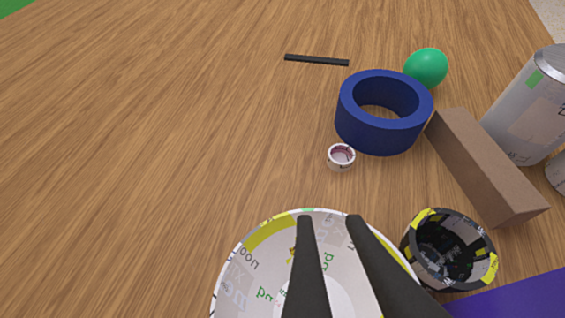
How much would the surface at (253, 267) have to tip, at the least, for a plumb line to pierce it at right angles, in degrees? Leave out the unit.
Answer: 52
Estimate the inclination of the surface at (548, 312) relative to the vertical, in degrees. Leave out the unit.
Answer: 0
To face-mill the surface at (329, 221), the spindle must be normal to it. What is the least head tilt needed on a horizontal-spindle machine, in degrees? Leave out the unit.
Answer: 31
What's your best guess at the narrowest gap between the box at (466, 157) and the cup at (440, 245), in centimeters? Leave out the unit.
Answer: 5.3
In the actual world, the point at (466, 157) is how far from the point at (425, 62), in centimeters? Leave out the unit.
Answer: 14.3
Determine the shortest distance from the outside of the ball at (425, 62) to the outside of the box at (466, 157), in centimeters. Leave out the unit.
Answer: 5.8
